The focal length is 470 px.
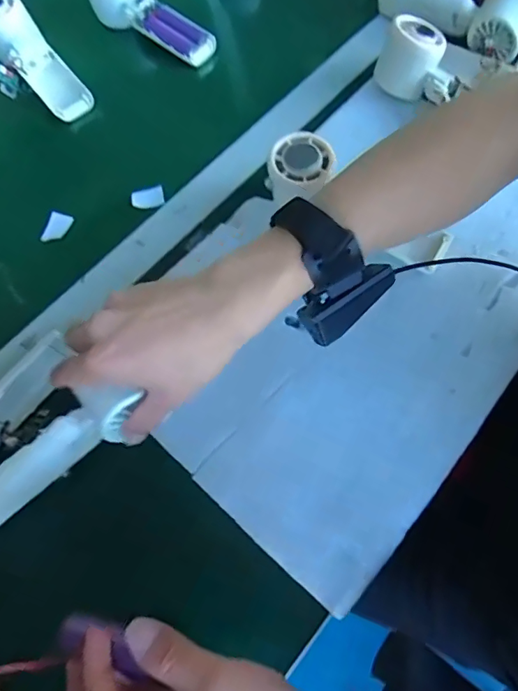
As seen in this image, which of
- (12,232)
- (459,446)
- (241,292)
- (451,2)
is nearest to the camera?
(241,292)

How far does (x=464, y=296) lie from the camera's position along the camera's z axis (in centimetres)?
36.4

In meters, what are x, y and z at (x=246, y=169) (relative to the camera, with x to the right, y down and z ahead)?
(-0.005, -0.183, 0.485)

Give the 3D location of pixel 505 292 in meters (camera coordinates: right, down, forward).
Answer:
(0.208, -0.045, 0.357)

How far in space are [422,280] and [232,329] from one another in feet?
0.584

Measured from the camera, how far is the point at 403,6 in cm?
46.6

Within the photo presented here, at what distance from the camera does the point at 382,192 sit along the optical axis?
32.3 cm

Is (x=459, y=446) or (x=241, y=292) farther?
(x=459, y=446)

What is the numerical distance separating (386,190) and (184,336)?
0.567 feet

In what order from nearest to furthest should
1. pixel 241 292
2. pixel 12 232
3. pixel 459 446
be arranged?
pixel 241 292
pixel 459 446
pixel 12 232

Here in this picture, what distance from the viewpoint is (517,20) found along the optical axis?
0.401 metres

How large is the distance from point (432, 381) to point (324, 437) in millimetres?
94

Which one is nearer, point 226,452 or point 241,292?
point 241,292

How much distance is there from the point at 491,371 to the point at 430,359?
0.157 ft

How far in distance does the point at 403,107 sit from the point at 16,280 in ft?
2.460

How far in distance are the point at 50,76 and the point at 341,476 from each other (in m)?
0.516

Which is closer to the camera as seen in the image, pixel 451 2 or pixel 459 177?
pixel 459 177

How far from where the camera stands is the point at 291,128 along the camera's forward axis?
0.492m

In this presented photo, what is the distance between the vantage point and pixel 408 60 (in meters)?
0.410

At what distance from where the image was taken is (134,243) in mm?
463

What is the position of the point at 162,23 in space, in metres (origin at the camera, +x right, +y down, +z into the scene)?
(-0.097, -0.357, 0.529)

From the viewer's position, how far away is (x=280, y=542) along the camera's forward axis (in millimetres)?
341

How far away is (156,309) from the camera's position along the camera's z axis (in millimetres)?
293
